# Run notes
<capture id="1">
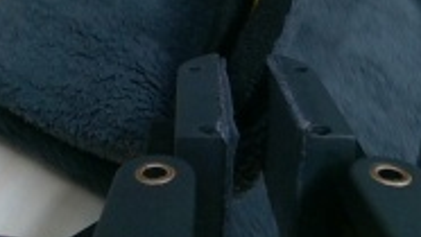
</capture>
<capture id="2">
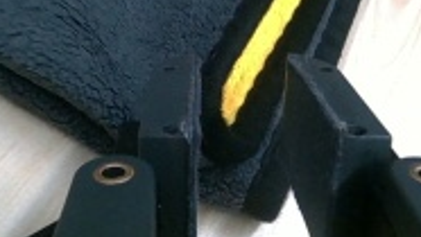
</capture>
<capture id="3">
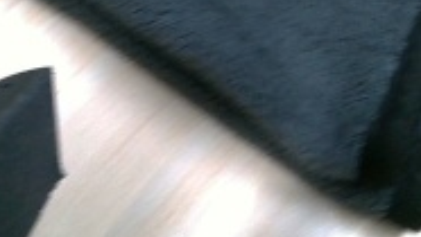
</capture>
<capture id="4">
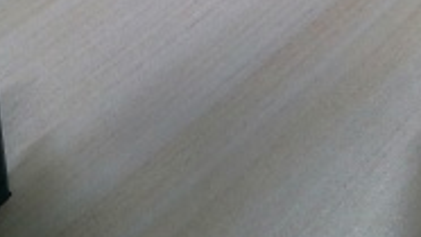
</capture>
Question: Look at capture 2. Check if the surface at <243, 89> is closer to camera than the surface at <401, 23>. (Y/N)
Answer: Y

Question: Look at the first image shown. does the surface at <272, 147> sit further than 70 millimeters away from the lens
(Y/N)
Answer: Y

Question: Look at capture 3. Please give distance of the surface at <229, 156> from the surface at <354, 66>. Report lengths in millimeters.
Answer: The straight-line distance between the surface at <229, 156> and the surface at <354, 66> is 48 millimeters.

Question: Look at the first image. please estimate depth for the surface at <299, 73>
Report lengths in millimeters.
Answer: As far as I can tell, the surface at <299, 73> is 98 millimeters from the camera.

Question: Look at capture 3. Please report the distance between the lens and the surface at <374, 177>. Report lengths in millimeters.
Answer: The surface at <374, 177> has a depth from the camera of 136 millimeters.

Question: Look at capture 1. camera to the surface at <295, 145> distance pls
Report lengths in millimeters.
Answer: Seen from the camera, the surface at <295, 145> lies at a depth of 80 millimeters.

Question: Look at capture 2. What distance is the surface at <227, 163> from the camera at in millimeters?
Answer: In camera coordinates, the surface at <227, 163> has a depth of 152 millimeters.

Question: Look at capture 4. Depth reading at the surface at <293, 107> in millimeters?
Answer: Relative to the camera, the surface at <293, 107> sits at a depth of 105 millimeters.

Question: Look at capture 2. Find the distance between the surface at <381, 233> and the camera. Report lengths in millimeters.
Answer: As far as I can tell, the surface at <381, 233> is 75 millimeters from the camera.

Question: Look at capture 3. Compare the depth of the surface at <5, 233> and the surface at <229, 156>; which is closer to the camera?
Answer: Depth-wise, of the surface at <5, 233> and the surface at <229, 156>, the nearer is the surface at <5, 233>.

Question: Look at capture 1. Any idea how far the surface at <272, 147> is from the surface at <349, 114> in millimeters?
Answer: The straight-line distance between the surface at <272, 147> and the surface at <349, 114> is 99 millimeters.

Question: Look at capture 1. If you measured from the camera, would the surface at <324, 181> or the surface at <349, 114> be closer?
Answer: Measured from the camera, the closer of the surface at <324, 181> and the surface at <349, 114> is the surface at <324, 181>.

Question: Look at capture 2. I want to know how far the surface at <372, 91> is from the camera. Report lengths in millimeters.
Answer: From where the picture was taken, the surface at <372, 91> is about 192 millimeters away.

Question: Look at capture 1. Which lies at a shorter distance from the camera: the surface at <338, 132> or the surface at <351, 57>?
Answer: Between the surface at <351, 57> and the surface at <338, 132>, the nearer to the camera turns out to be the surface at <338, 132>.

